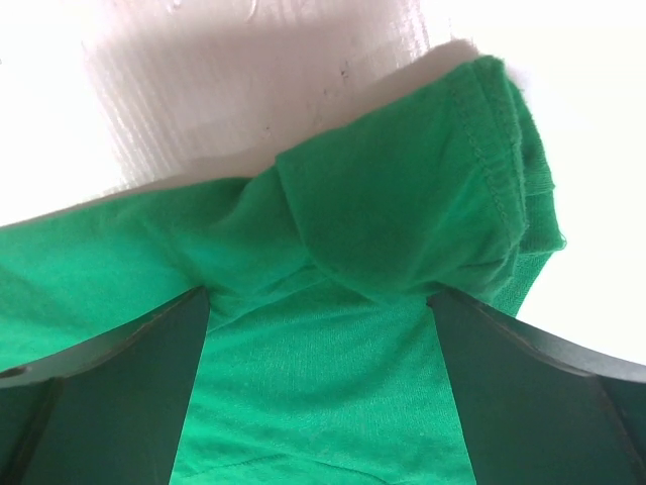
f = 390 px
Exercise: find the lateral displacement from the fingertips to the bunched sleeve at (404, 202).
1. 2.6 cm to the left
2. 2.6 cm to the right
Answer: 2
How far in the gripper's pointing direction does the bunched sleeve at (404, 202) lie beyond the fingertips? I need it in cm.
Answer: 1.1 cm
